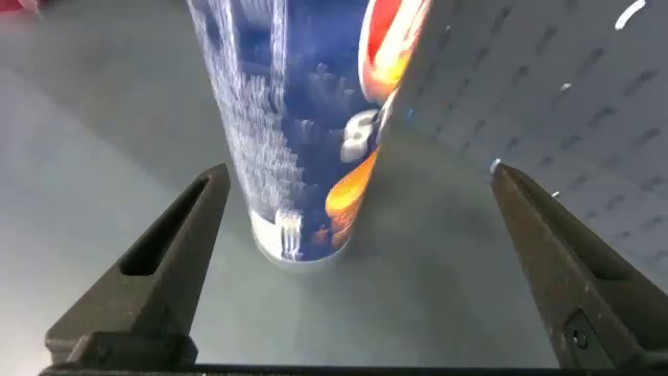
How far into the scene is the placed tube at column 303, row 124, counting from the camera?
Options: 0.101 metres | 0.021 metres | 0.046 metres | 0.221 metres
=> 0.101 metres
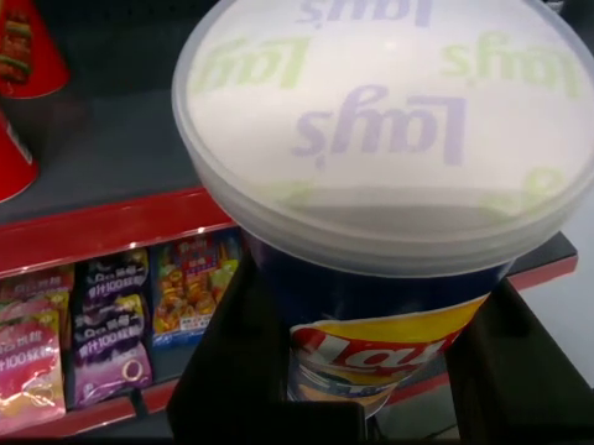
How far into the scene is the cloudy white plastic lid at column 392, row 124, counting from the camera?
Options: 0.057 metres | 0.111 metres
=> 0.057 metres
